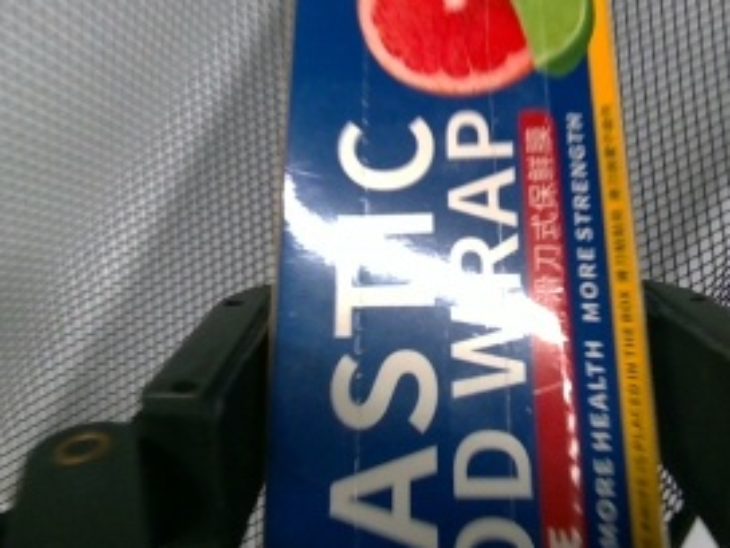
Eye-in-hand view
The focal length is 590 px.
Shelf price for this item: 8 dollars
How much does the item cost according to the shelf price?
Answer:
8 dollars
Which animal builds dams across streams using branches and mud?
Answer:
The beaver
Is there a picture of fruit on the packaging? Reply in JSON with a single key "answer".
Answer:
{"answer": "yes"}
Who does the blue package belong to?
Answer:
The photo can't tell me who owns it.
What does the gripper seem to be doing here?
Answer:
Gripping or picking up a package
which is nearer, the box at [446, 294] or the point at [49, 275]
Answer:
box at [446, 294]
